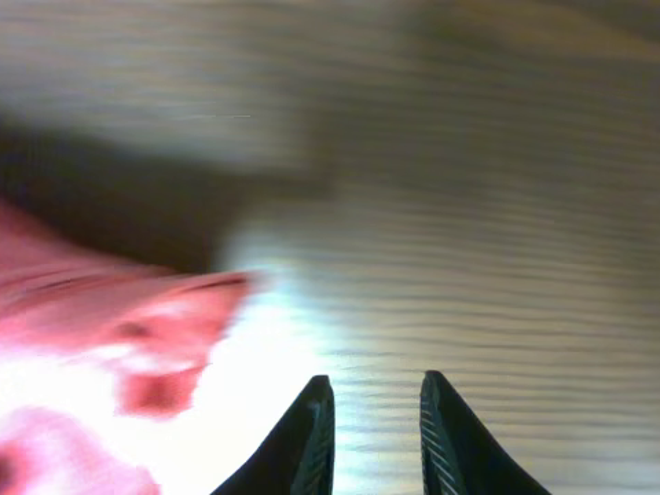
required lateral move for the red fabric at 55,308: Left.
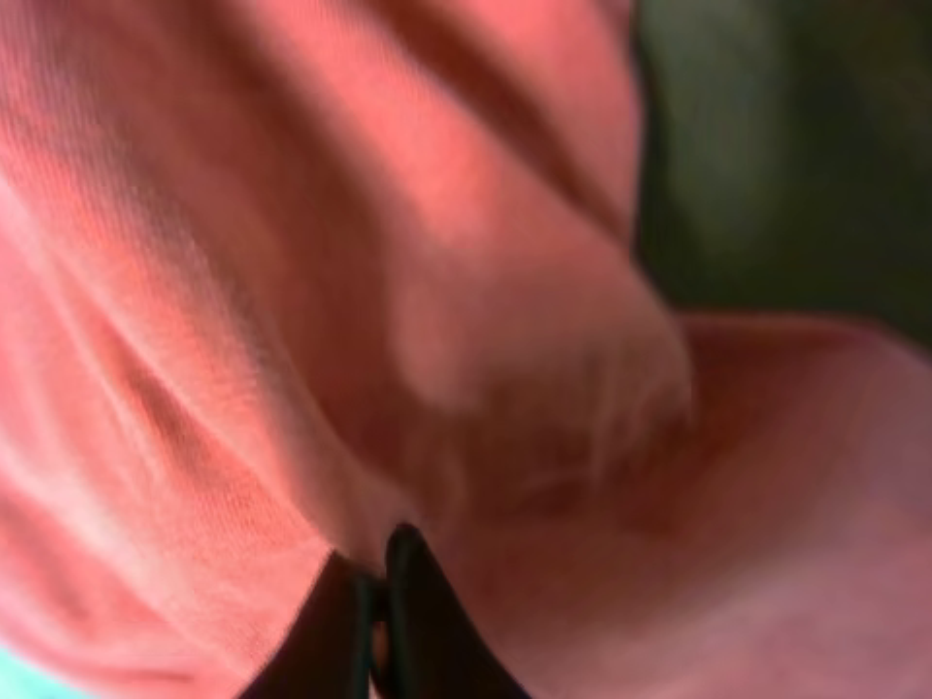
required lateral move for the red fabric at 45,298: Left.
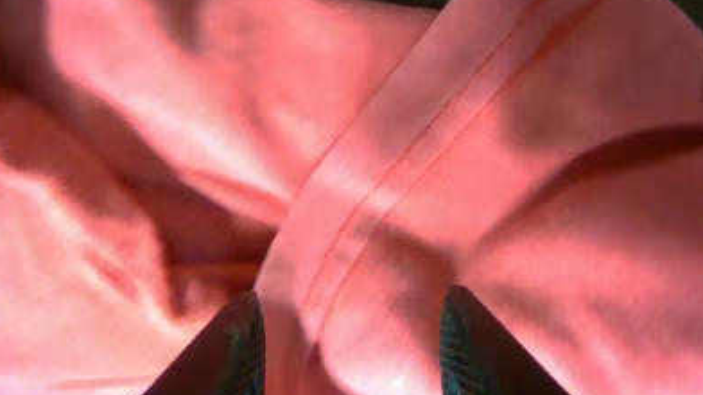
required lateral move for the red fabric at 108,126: Left.
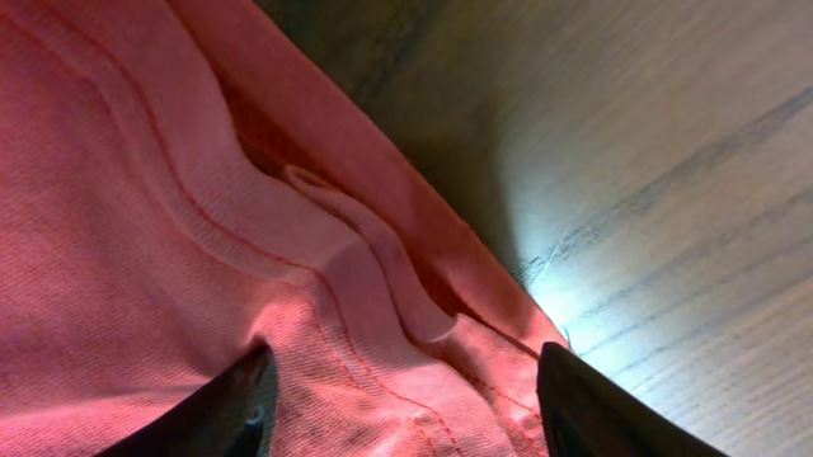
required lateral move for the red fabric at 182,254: Left.
